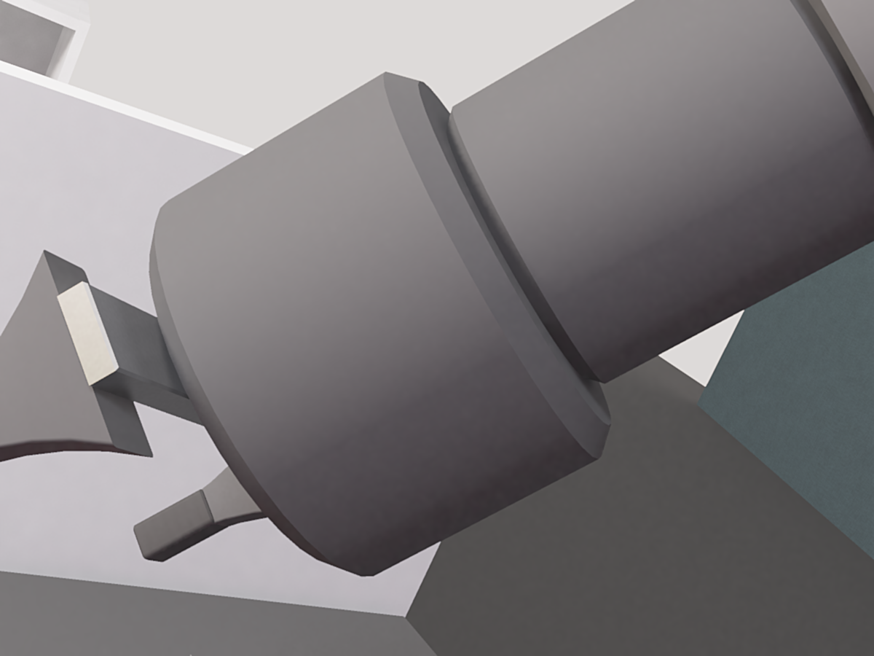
Which is closer: the point at (861, 358), the point at (824, 146)? -> point at (824, 146)
how far the point at (861, 358) from the point at (624, 344)
Give it in inches. A rough figure will do. -> 169
Is the point at (668, 122) at less than 3.7 inches from the camera? Answer yes or no. -> No.
What's the z-distance of the point at (624, 344) from the camera, in inches? A rough figure will do. -> 10
Work out how far the point at (730, 250) is from the camera's viewpoint. Give it in inches. A rough figure will do. -> 9
Please estimate how far the point at (730, 250) lies from the point at (377, 92). Give it in inches. A rough figure will do. -> 3
